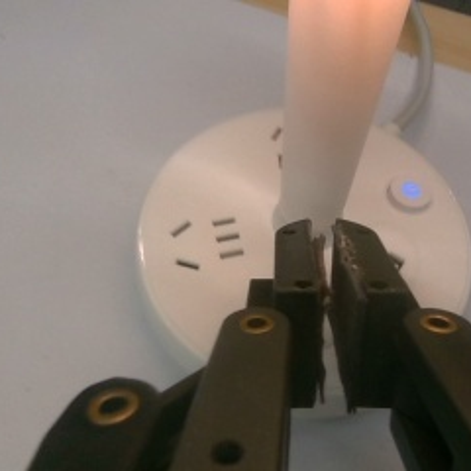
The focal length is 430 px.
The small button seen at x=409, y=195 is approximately 1.6 cm in width.
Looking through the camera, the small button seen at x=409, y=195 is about 15.5 cm away.
